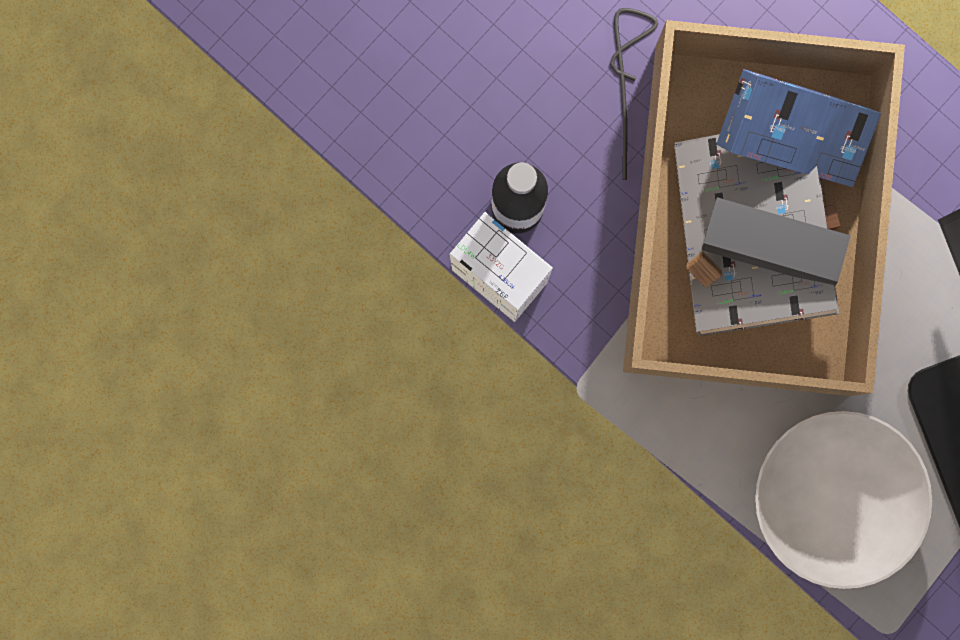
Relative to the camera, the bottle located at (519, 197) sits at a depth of 6.0 feet.
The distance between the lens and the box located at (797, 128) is 6.3 feet.
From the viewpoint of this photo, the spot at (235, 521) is 9.2 feet away.
